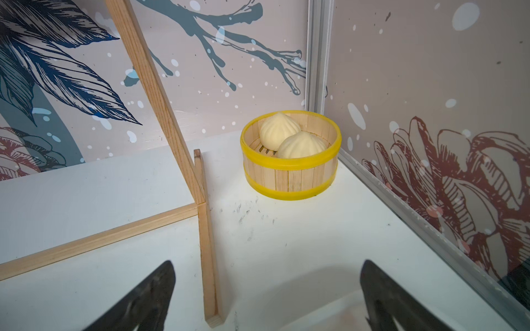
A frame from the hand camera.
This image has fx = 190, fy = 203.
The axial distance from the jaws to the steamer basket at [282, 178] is 15.9 cm.
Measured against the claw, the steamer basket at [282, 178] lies right.
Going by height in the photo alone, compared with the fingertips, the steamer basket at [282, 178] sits higher.
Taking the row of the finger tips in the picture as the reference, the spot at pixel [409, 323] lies below it.
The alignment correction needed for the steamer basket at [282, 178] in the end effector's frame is 2.1 cm right and 4.4 cm down.
